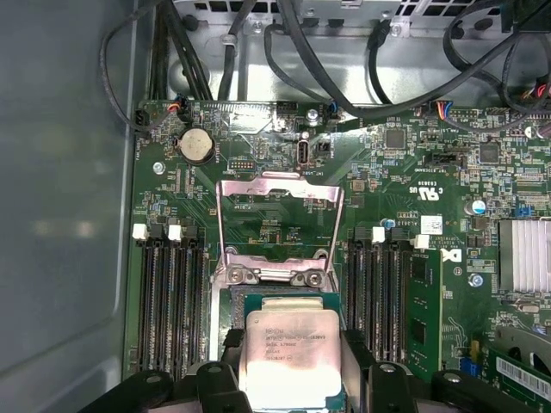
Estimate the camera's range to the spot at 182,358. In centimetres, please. about 20.2 centimetres
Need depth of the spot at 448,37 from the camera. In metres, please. about 0.202 metres
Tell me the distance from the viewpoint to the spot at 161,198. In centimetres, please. about 21.1 centimetres
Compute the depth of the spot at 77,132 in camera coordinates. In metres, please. about 0.158 metres
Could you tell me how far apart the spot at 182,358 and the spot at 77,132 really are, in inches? about 5.4 inches
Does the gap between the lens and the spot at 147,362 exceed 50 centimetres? no
